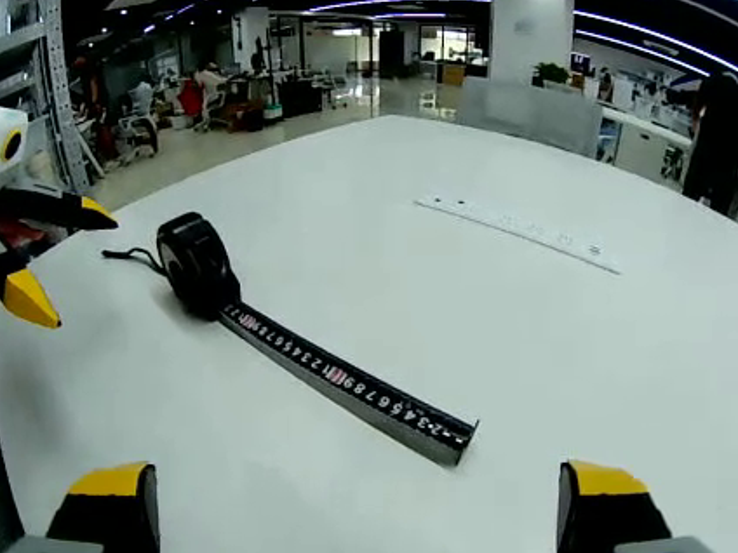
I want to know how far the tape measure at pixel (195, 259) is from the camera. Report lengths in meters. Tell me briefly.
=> Close to 0.29 m.
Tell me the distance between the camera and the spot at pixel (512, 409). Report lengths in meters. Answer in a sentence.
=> Its depth is about 0.23 m.
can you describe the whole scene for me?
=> a big white table fills most of the view, with a black tape measure and a thin white ruler on it. black and yellow gripper tips poke in at the left and along the bottom. behind the table is a large indoor workspace with chairs, desks, a shiny floor and strip lights on a dark ceiling.
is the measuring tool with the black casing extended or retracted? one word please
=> extended
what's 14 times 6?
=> 14 times 6 is 84.
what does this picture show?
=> a black tape measure and a white ruler lie on a white table in a large office-like room, with black and yellow gripper tips at the edges.
